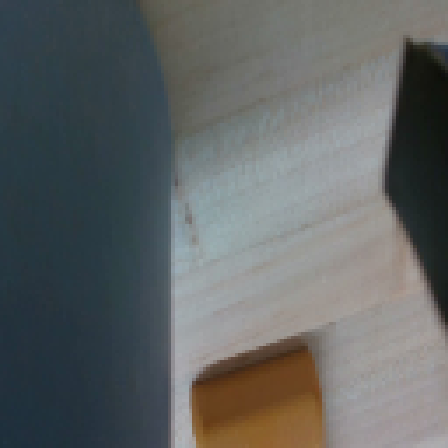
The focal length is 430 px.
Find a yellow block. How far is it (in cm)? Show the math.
Position in the image: (260, 400)
Edges: (194, 397), (320, 397)
Size in pixels = 320 − 194 = 126 px
Actual size ≈ 4.4 cm
Distance = focal length × actual size / size in pixels = 430 × 4.4 / 126 = 15.0 cm
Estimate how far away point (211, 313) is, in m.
0.14
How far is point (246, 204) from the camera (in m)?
0.13
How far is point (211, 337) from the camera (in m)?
0.15
